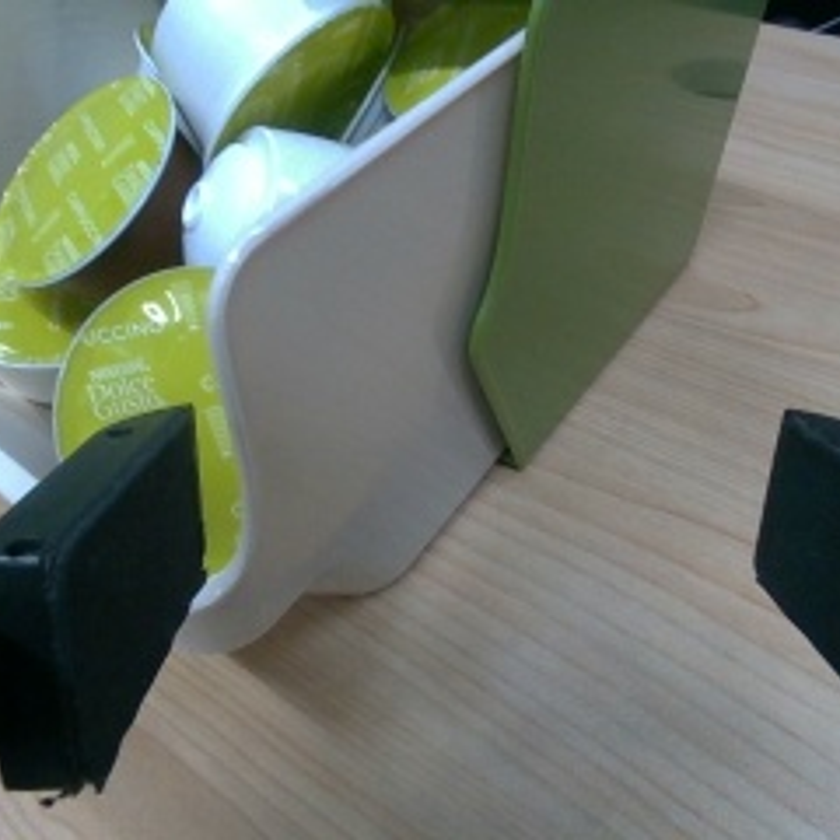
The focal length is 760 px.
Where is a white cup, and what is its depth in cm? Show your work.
Pixel: (267, 166)
Opposite edges: (182, 238), (307, 136)
Apparent size = sqrt((307 - 182)^2 + (238 - 136)^2) = 161 px
True size: about 3.1 cm
Depth = focal length * true size / apparent size = 760 * 3.1 / 161 = 14.6 cm
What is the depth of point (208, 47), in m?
0.149
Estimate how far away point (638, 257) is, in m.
0.209
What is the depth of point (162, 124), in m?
0.155
